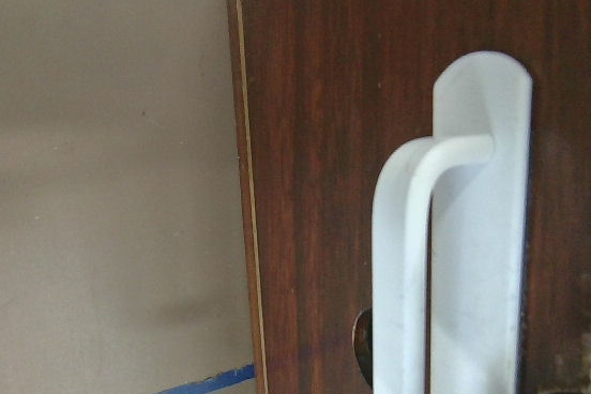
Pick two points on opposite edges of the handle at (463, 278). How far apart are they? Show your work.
Actual size ≈ 4.0 cm
Edges: (372, 274), (519, 282)
Apparent size = √((519 - 372)² + (282 - 274)²) = 147 px
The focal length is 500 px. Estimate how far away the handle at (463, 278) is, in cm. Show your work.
Distance from the camera = focal length · actual size / apparent size = 500 · 4.0 / 147 = 13.6 cm
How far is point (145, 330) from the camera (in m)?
0.26
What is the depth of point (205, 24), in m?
0.25
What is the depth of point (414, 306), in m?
0.13
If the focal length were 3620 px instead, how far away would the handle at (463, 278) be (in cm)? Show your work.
Distance from the camera = focal length · actual size / apparent size = 3620 · 4.0 / 147 = 98.5 cm
